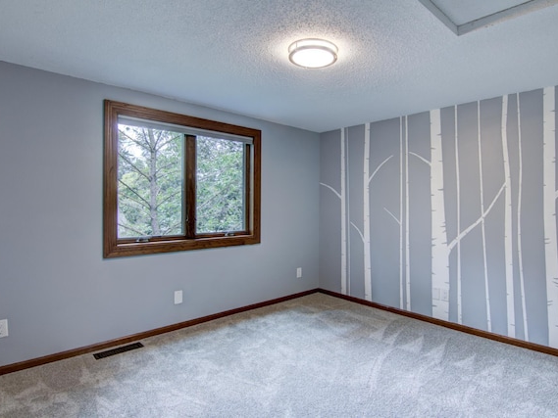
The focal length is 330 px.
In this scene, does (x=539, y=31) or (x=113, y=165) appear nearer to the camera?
(x=539, y=31)

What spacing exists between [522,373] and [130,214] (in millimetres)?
3418

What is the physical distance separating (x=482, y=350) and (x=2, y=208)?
3.91 m

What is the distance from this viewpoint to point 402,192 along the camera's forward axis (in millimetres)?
3742

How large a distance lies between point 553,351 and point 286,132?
344cm

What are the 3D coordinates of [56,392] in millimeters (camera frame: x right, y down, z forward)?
(-1436, 1184, 2184)

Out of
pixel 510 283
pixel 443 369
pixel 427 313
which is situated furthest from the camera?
pixel 427 313

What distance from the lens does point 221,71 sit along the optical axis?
252cm

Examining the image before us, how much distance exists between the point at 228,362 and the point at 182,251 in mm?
1201

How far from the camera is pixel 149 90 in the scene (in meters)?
2.97

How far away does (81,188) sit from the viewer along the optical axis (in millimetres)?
2719

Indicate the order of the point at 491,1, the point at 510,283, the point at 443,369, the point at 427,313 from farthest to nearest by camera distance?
the point at 427,313
the point at 510,283
the point at 443,369
the point at 491,1

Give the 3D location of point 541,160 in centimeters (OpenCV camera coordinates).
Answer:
(225, -42, 278)

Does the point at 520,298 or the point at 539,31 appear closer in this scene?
the point at 539,31

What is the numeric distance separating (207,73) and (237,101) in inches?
27.3

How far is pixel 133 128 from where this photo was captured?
10.1ft

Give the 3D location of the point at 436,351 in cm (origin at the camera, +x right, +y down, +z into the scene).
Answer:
(133, 121, 277)

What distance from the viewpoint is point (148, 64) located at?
2404mm

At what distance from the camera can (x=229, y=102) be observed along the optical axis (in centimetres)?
328

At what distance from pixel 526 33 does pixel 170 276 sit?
10.7ft

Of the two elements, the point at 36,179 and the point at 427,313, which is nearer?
the point at 36,179

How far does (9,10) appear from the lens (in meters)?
1.76

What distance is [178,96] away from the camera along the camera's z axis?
3.12 meters
